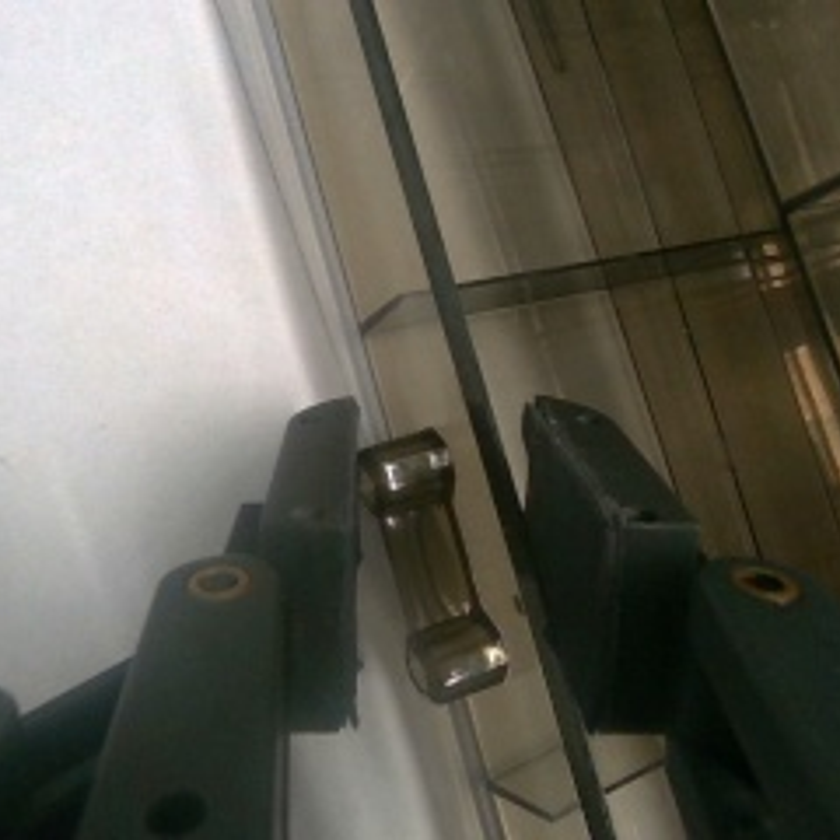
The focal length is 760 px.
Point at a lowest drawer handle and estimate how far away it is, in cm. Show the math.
Pixel: (456, 656)
Opposite edges: (396, 443), (467, 695)
Apparent span = sqrt((467 - 396)**2 + (695 - 443)**2) = 262 px
Real span ~ 2.9 cm
Depth = focal length * real span / apparent span = 760 * 2.9 / 262 = 8.4 cm
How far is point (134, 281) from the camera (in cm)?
11.0
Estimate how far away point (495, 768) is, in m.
0.10
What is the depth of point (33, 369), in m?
0.10
